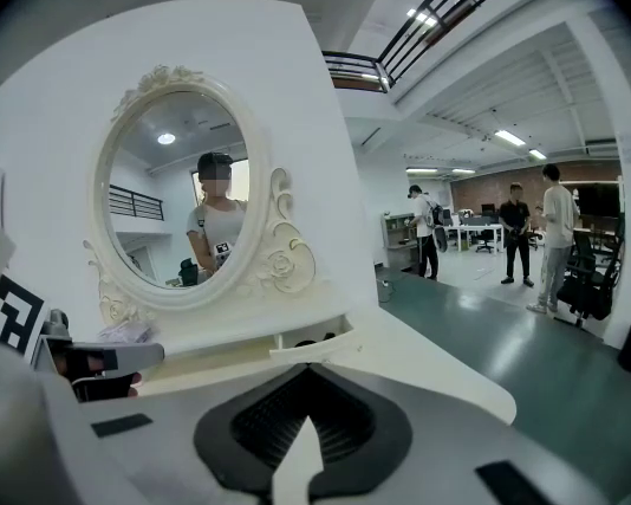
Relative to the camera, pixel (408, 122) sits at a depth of 2.174 meters.
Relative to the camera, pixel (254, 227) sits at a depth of 0.395 meters.
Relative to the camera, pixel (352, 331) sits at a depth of 0.270 meters.
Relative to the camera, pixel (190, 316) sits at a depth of 0.381 meters.
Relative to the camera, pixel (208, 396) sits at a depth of 0.231 meters.
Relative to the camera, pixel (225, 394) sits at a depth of 0.234 meters.
